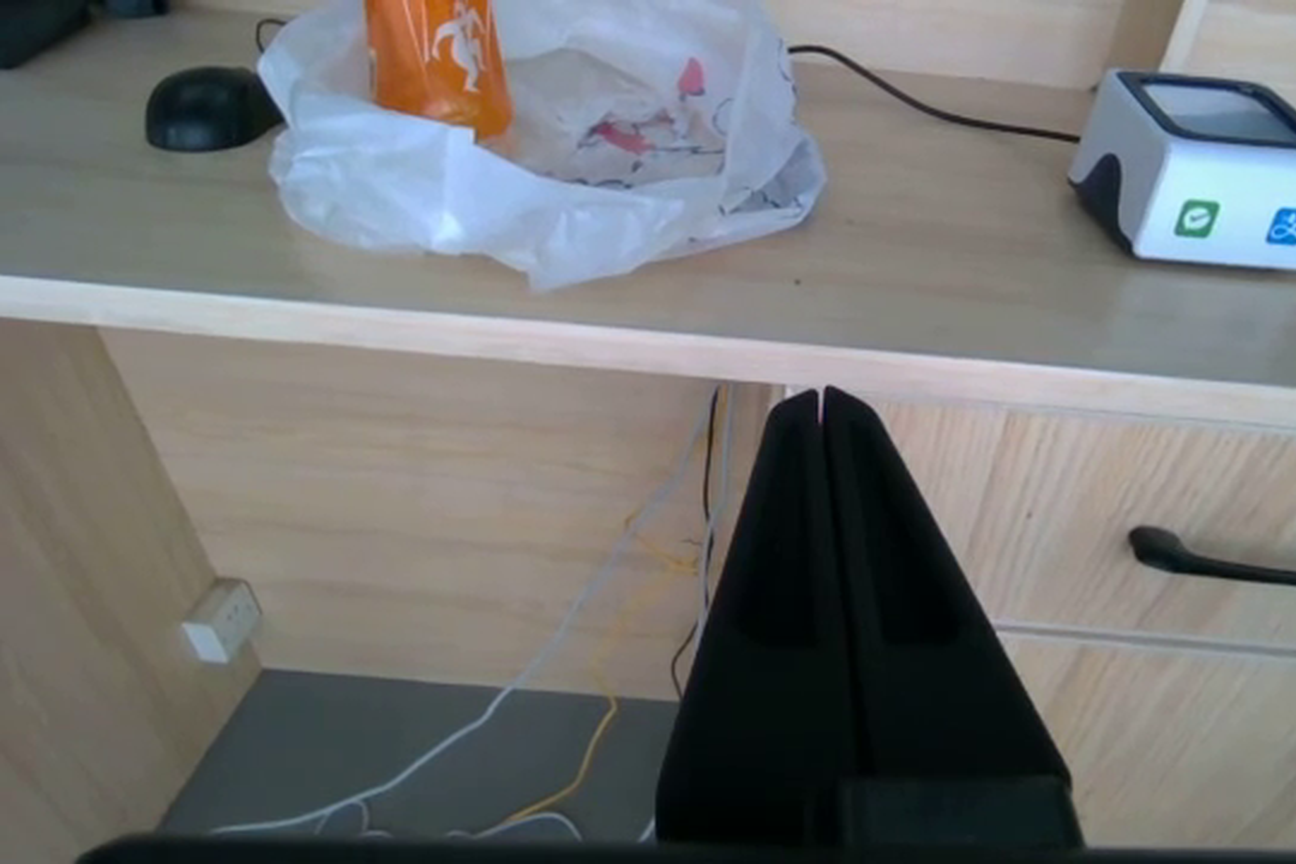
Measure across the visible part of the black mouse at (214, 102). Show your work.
Real size ≈ 4.5 cm
Endpoints: (214, 68), (214, 150)
Size in the image = 150 − 68 = 82 px
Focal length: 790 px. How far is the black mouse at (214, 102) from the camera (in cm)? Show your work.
Distance = focal length × real size / size in the image = 790 × 4.5 / 82 = 43.4 cm
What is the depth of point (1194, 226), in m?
0.36
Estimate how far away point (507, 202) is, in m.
0.26
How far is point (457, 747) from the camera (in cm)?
110.2
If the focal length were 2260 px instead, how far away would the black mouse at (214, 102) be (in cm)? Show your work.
Distance = focal length × real size / size in the image = 2260 × 4.5 / 82 = 124.0 cm
